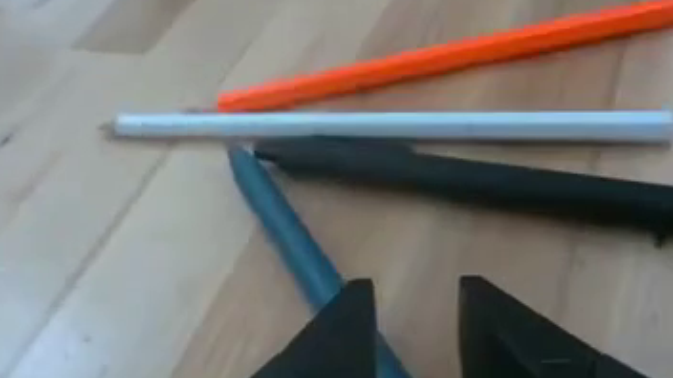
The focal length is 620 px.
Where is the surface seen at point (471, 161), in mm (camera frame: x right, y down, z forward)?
(32, -7, 147)

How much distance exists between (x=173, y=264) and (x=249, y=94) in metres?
0.059

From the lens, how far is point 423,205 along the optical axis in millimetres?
152

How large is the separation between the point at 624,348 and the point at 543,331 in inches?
1.83

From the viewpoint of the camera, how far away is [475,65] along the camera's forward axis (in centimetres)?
17.8

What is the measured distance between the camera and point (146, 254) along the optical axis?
17.0 cm

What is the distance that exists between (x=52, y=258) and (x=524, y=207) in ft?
0.431

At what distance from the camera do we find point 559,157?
149mm

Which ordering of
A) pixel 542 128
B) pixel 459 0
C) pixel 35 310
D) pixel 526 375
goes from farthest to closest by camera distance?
pixel 459 0, pixel 35 310, pixel 542 128, pixel 526 375

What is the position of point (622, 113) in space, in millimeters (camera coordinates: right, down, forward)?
(67, -18, 143)

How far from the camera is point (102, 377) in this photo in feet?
0.486

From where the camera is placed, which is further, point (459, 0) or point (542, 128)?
point (459, 0)

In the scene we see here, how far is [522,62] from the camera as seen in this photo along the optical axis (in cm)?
17.3

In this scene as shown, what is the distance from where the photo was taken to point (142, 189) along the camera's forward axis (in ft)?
0.616

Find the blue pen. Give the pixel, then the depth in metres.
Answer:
(301,252), 0.147 metres

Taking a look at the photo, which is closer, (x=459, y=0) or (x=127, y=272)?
(x=127, y=272)

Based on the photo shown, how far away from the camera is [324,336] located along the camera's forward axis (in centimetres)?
7.9
